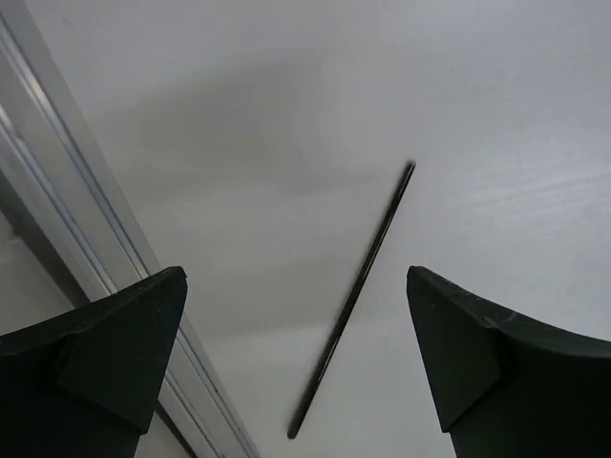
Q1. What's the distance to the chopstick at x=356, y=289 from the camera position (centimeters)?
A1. 22.8

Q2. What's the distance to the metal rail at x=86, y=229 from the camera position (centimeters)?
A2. 24.2

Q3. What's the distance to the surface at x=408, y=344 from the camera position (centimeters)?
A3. 24.4

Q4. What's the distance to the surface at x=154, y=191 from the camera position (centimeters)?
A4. 21.2

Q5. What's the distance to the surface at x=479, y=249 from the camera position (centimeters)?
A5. 20.8

